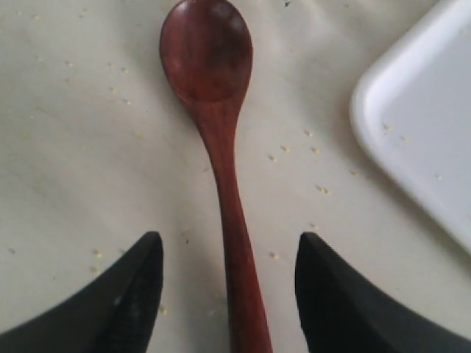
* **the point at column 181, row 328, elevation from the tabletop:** 0 mm
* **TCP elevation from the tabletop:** 28 mm
